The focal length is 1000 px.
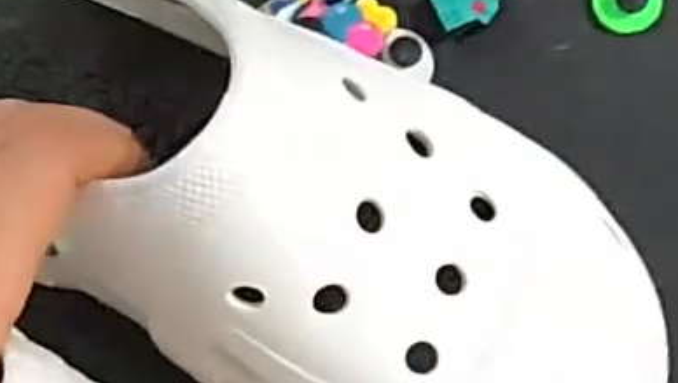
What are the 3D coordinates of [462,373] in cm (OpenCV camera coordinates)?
(3.1, 4.6, 25.2)

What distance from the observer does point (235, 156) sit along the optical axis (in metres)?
0.244

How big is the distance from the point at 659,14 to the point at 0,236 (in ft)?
0.822

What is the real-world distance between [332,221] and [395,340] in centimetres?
3.4

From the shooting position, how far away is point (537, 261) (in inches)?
10.61

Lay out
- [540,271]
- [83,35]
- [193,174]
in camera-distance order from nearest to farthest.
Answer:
[193,174], [540,271], [83,35]

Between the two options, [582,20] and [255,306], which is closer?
[255,306]

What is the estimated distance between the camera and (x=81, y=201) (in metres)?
0.248

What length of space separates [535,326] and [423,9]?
15.1cm

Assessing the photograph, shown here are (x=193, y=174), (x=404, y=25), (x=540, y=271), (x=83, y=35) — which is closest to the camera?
(x=193, y=174)

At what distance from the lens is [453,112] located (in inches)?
11.16

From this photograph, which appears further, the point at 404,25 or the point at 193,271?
the point at 404,25

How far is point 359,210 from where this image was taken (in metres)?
0.255

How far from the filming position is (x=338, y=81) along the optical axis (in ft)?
0.887

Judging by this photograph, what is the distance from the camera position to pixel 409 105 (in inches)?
10.93

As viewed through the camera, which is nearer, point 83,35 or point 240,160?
point 240,160

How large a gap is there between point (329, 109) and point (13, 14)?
0.378 ft

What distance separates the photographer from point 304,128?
25.7 cm

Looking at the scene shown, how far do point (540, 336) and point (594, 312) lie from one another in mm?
18

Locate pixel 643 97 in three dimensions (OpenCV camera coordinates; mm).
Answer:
(114, -35, 379)

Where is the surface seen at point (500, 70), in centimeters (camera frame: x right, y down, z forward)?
(5.9, -4.4, 37.1)

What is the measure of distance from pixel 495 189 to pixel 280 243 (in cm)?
6.6

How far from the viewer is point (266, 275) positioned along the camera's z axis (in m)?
0.247
